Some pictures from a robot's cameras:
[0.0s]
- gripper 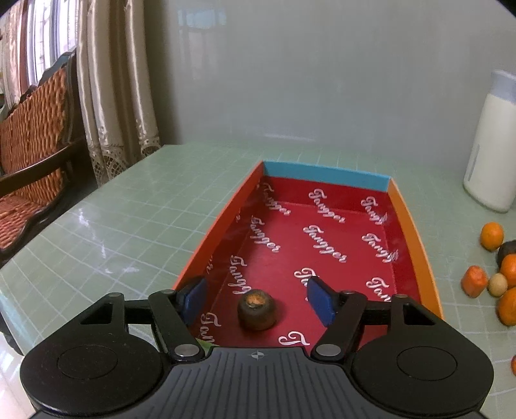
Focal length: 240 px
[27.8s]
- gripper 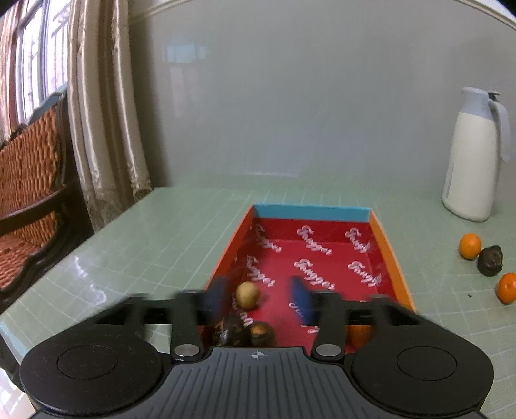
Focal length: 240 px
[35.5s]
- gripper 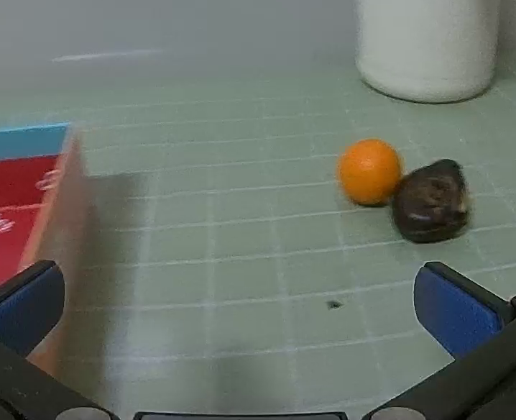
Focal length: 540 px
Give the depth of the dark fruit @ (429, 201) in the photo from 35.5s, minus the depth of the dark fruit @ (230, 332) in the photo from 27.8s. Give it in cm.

11.8 cm

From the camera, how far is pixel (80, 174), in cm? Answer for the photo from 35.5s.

31.3 cm

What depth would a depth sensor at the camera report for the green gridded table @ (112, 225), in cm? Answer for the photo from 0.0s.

28.6 cm

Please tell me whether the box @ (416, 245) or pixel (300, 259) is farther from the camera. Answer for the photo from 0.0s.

pixel (300, 259)

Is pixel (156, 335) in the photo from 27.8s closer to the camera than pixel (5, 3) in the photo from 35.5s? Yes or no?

yes

